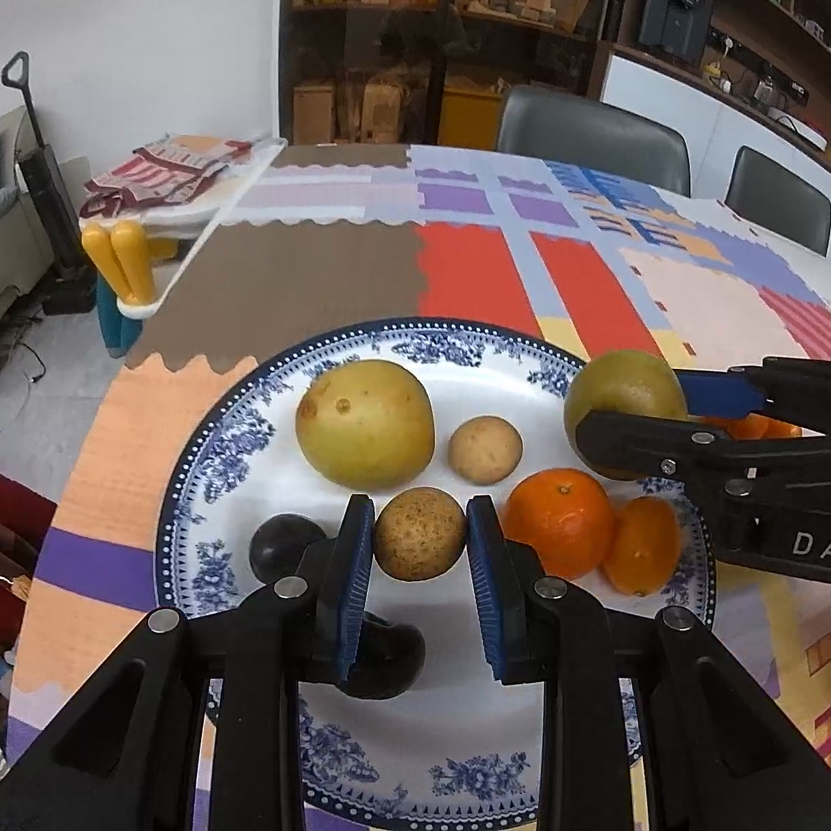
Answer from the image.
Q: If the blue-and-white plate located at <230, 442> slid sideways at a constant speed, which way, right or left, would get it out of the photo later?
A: right
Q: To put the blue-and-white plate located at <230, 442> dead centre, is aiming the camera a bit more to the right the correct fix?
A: no
